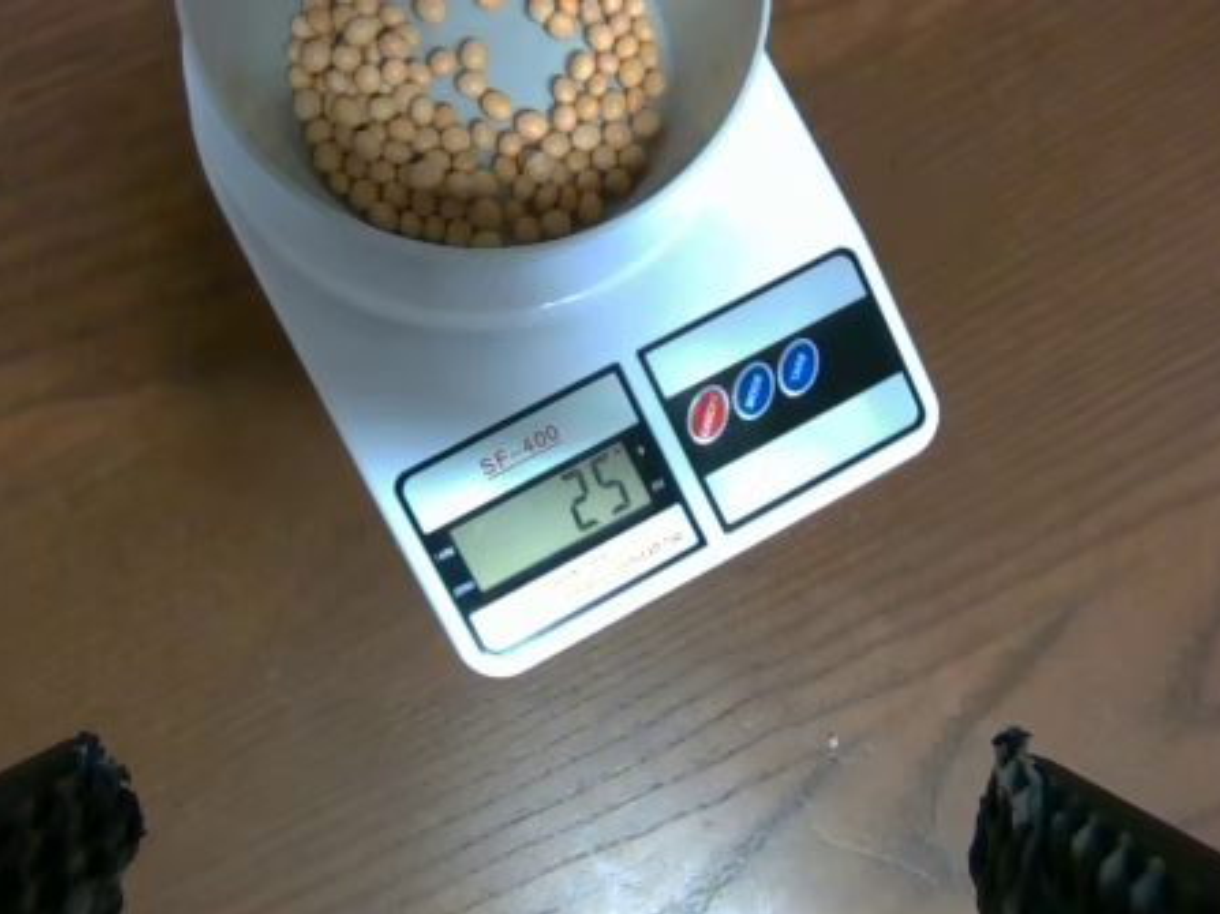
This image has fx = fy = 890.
- the display at (593, 495) size along longest axis: 0.051 metres
- gripper opening for the display at (593, 495): 0.018 metres
- dist the display at (593, 495) to the white scale at (593, 440): 0.015 metres
- camera range to the display at (593, 495): 0.238 metres
- the white scale at (593, 440) depth value: 0.237 metres
